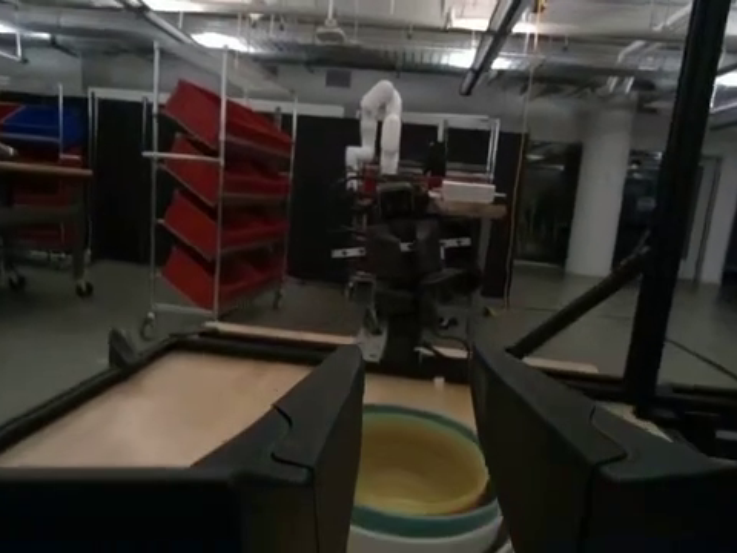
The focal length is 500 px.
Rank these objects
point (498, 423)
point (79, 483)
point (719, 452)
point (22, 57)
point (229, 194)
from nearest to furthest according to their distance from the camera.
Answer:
point (79, 483) → point (498, 423) → point (719, 452) → point (229, 194) → point (22, 57)

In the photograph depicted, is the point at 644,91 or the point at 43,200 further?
the point at 644,91

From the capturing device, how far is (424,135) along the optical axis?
465.4 cm

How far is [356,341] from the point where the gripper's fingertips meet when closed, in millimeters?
773

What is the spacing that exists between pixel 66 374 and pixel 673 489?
3.074 metres

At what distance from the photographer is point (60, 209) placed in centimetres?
382.3

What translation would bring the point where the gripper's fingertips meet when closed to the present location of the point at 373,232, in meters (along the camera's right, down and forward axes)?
(-0.005, -0.073, 0.490)

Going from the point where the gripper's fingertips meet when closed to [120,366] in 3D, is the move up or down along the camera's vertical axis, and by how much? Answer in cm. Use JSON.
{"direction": "down", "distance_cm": 10.6}

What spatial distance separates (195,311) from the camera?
3441 millimetres

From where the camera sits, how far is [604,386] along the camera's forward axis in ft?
2.500

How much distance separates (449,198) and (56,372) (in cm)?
244.4

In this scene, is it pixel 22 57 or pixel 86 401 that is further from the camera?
pixel 22 57

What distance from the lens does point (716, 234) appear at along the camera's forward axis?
499.0 cm

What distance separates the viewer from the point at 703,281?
519.6 centimetres

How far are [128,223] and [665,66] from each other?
497.0 cm

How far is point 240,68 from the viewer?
4.942 metres

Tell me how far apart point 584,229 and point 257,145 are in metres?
3.383

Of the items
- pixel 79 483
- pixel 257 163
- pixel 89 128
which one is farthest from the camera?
pixel 89 128

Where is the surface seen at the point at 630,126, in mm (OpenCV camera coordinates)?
(2614, -1495, 4886)

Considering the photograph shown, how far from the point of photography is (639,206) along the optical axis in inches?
200.18

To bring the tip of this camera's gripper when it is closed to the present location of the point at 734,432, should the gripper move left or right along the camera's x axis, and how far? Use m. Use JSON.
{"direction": "right", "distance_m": 0.536}

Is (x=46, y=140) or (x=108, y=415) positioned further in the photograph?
(x=46, y=140)

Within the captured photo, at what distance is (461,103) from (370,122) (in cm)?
241.4

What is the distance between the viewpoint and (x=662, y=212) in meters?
0.688

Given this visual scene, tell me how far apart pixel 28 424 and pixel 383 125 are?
8.830 ft

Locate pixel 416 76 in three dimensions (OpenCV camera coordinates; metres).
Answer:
(0.501, -2.059, 5.103)

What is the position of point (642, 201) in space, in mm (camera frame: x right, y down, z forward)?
(2850, -776, 5084)
